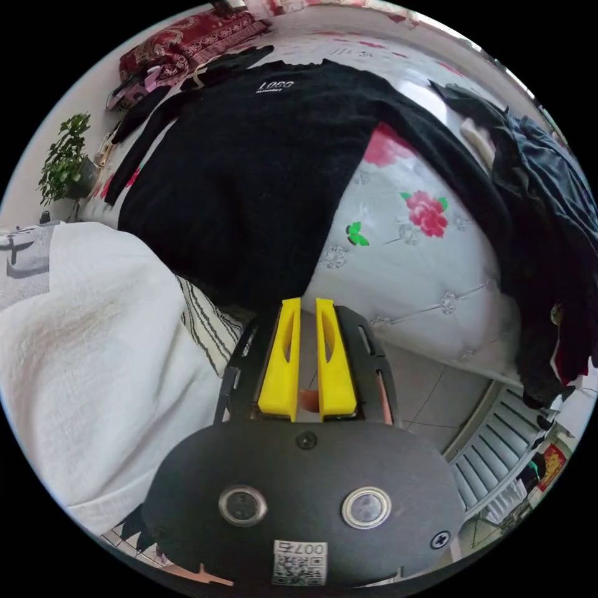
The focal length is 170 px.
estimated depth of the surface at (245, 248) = 250 mm
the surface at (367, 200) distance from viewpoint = 224 mm
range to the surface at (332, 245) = 233 mm
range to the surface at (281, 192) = 224 mm
